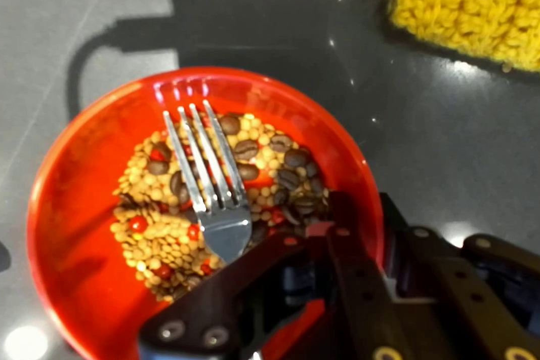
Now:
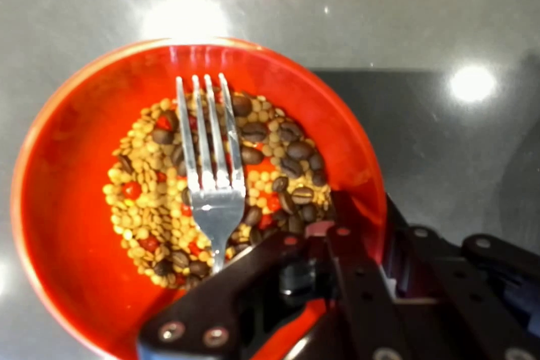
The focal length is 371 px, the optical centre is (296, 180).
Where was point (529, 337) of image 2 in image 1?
on the gripper
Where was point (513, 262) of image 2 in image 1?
on the gripper
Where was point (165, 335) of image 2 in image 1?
on the gripper
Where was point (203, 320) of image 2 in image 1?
on the gripper
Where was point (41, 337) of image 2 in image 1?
out of view
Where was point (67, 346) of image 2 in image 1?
out of view
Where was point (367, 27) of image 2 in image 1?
out of view
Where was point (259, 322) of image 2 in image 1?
on the gripper
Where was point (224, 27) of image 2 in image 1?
out of view
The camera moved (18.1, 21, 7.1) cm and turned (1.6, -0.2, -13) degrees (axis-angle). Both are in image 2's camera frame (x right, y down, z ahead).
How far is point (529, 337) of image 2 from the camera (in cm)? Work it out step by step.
In image 1: it moves with the camera, so can't triangulate
Estimated depth: about 7.4 cm
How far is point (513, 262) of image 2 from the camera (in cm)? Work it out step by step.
In image 1: it moves with the camera, so can't triangulate
Estimated depth: about 11.1 cm
